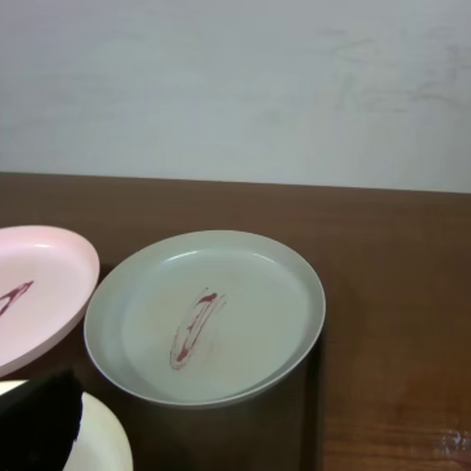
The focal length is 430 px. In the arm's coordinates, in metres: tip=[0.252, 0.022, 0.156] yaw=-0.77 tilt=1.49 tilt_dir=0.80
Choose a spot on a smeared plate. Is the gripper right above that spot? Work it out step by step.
Smeared plate: pixel (100, 452)
Spot straight below the gripper: below the picture
Gap right in the picture ≈ -0.105 m
Gap up in the picture ≈ 0.084 m
Picture right, in the arm's axes = (cos(yaw), sin(yaw)) = (cos(-0.77), sin(-0.77)) = (0.718, -0.696)
Picture up, in the arm's axes = (-sin(yaw), cos(yaw)) = (0.696, 0.718)
Move = gap right × picture right + gap up × picture up = -0.105 × (0.718, -0.696) + 0.084 × (0.696, 0.718) = (-0.017, 0.133) m
New position = tip + move = (0.252, 0.022) + (-0.017, 0.133) = (0.235, 0.155) m
Length of the move = √((-0.017)² + 0.133²) = 0.134 m
Lined up (within 0.02 m)? 0.134 ≥ 0.02, so no
